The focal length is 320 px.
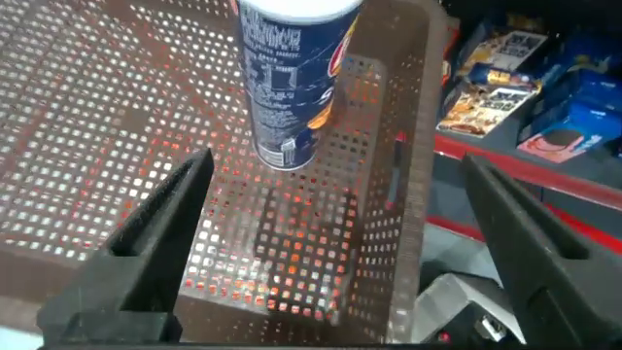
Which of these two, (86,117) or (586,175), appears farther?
(586,175)

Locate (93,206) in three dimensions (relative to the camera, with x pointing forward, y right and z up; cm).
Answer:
(30.5, -20.8, -2.5)

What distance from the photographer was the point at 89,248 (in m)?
0.293

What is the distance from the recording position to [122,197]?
0.310 meters

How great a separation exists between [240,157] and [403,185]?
0.543 ft

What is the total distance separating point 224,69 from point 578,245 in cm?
34.6

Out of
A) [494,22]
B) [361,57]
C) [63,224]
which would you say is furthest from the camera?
[494,22]

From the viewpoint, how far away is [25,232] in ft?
0.956

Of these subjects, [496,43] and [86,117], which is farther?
[496,43]

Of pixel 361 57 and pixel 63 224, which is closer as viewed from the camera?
pixel 63 224

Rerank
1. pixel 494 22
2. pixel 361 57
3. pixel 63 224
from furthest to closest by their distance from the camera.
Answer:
pixel 494 22 > pixel 361 57 > pixel 63 224

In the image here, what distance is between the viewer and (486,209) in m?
0.109

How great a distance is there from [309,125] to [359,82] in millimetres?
148

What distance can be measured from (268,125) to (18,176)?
25.3cm

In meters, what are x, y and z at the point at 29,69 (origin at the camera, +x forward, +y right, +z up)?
(0.326, -0.289, 0.115)

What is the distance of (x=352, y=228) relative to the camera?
1.061ft

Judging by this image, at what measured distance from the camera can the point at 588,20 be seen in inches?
23.99

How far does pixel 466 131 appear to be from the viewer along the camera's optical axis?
26.39 inches

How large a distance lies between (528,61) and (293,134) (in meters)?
0.686

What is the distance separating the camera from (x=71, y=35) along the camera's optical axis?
0.341 m

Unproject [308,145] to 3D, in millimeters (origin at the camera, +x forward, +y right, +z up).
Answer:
(289, -2, 32)

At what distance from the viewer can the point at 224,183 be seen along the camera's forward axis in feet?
1.058

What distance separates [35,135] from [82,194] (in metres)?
0.079
